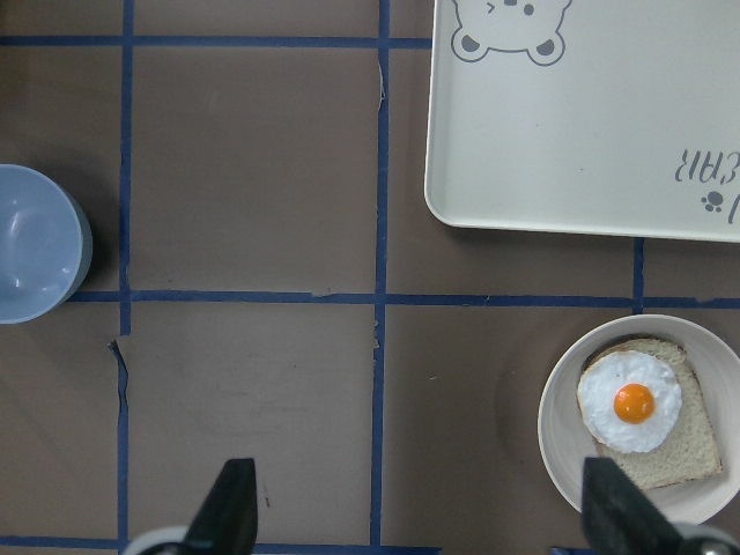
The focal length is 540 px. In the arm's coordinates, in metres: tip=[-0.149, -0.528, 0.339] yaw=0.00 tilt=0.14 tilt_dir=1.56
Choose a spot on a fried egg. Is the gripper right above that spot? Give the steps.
Fried egg: pixel (628, 390)
Spot straight below the gripper: (389, 351)
Gap right in the image ≈ 0.209 m
Gap up in the image ≈ -0.034 m
Image right, in the arm's axes = (cos(yaw), sin(yaw)) = (cos(0.00), sin(0.00)) = (1.000, 0.000)
Image up, in the arm's axes = (-sin(yaw), cos(yaw)) = (0.000, 1.000)
Move = gap right × image right + gap up × image up = 0.209 × (1.000, 0.000) + (-0.034) × (0.000, 1.000) = (0.209, -0.034) m
Goal = tip + move = (-0.149, -0.528) + (0.209, -0.034) = (0.060, -0.562) m
Distance to move = √(0.209² + (-0.034)²) = 0.212 m
Lined up (within 0.02 m)? 0.212 ≥ 0.02, so no
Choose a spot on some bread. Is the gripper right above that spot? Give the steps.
Bread: pixel (687, 456)
Spot straight below the gripper: (389, 351)
Gap right in the image ≈ 0.266 m
Gap up in the image ≈ -0.097 m
Image right, in the arm's axes = (cos(yaw), sin(yaw)) = (cos(0.00), sin(0.00)) = (1.000, 0.000)
Image up, in the arm's axes = (-sin(yaw), cos(yaw)) = (0.000, 1.000)
Move = gap right × image right + gap up × image up = 0.266 × (1.000, 0.000) + (-0.097) × (0.000, 1.000) = (0.266, -0.097) m
Goal = tip + move = (-0.149, -0.528) + (0.266, -0.097) = (0.117, -0.625) m
Distance to move = √(0.266² + (-0.097)²) = 0.283 m
Lined up (within 0.02 m)? 0.283 ≥ 0.02, so no
